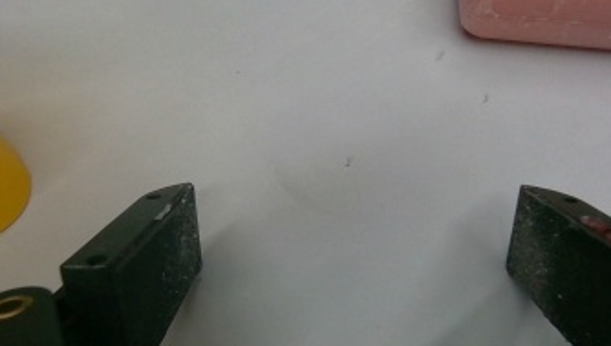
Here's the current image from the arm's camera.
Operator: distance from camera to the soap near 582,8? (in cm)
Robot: 11.8cm
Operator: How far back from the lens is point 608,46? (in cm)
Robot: 12.9cm
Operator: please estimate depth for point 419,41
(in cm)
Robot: 13.9cm
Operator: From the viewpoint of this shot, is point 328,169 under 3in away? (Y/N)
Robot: N
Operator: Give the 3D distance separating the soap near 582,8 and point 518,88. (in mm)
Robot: 28mm
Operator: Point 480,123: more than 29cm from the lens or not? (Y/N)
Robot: N
